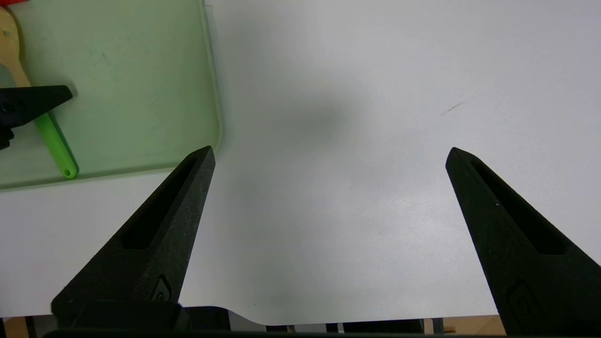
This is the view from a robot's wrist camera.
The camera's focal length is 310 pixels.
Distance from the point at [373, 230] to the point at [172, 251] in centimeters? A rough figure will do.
Roughly 22 cm.
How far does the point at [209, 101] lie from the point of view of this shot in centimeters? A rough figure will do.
Roughly 28 cm.
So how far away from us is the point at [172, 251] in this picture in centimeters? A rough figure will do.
Roughly 8 cm.
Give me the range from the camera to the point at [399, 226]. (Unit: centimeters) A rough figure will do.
Roughly 27 cm.
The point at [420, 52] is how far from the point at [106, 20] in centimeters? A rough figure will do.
Roughly 28 cm.
